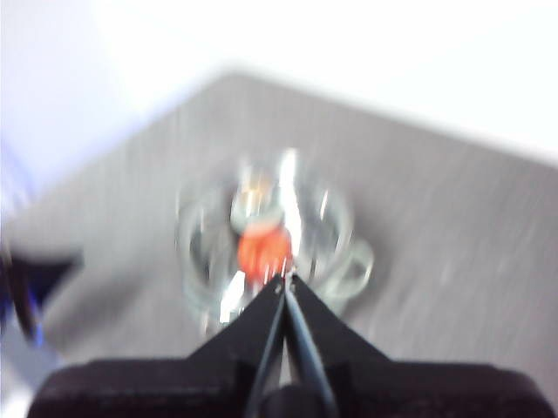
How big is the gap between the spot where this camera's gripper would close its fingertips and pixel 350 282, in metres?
0.353

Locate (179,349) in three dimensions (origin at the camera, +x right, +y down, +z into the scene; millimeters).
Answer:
(-152, 203, 562)

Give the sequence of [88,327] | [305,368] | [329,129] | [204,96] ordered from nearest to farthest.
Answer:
[305,368], [88,327], [329,129], [204,96]

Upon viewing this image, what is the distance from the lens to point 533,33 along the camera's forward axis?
2.038 ft

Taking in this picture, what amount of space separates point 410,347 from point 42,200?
0.747 m

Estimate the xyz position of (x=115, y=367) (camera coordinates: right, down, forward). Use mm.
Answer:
(-24, 23, 56)

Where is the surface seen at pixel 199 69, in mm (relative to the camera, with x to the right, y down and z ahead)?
(-240, -385, 1092)

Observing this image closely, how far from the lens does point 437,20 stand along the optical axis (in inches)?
27.75

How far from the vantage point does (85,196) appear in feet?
2.633

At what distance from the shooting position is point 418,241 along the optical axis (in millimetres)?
643

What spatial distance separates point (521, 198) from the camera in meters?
0.679

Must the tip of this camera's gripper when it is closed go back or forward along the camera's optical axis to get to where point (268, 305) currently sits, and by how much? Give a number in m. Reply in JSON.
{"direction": "back", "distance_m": 0.031}

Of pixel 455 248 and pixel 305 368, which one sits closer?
pixel 305 368

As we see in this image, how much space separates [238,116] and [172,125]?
0.520 feet

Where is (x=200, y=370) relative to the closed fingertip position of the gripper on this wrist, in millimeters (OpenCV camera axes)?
(-12, -3, -78)

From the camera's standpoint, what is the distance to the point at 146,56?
978mm

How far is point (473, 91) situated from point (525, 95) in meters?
0.088

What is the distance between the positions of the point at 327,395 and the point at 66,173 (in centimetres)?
92.8

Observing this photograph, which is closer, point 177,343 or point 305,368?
point 305,368

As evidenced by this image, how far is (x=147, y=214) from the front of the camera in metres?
0.751

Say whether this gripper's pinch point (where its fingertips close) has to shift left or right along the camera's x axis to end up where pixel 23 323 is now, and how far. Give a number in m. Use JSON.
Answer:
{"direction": "left", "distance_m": 0.299}

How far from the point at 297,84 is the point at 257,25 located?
0.172 meters

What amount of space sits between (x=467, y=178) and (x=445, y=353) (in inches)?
13.50

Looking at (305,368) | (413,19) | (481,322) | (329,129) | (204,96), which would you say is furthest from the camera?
(204,96)

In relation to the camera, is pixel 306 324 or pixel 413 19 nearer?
pixel 306 324

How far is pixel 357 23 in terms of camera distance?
2.651 feet

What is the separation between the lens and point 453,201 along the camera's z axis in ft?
2.271
